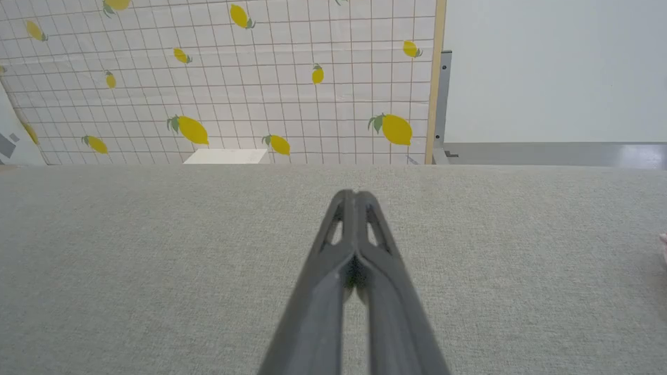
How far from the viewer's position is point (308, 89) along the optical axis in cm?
91.4

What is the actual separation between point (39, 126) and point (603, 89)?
5.754 feet

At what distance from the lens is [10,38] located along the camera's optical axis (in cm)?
94.6

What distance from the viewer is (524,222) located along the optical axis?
0.330 m

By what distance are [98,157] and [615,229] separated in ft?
4.373

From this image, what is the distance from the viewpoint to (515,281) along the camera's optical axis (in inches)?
10.58

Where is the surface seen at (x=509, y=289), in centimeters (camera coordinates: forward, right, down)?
(26.2, 13.4, 7.7)

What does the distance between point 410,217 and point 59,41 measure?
3.629 ft

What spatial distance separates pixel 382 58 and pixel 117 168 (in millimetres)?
626

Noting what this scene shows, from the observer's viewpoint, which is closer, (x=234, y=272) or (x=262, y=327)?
(x=262, y=327)

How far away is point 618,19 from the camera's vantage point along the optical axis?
34.50 inches

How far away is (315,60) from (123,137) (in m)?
0.666

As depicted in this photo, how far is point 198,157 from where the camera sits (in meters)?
1.028

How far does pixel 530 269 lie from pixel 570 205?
123 millimetres

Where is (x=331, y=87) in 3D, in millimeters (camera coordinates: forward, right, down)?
(903, -3, -264)

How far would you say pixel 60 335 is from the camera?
25.7cm

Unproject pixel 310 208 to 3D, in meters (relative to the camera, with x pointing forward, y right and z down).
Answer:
(0.370, -0.023, 0.022)

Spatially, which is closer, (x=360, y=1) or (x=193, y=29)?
(x=360, y=1)

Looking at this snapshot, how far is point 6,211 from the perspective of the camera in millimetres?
416

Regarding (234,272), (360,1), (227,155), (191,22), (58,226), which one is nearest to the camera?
(234,272)

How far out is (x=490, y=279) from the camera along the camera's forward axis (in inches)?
10.68

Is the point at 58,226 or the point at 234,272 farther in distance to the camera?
the point at 58,226

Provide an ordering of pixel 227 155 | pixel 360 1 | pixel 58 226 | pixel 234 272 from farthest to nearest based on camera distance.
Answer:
pixel 227 155 > pixel 360 1 > pixel 58 226 > pixel 234 272
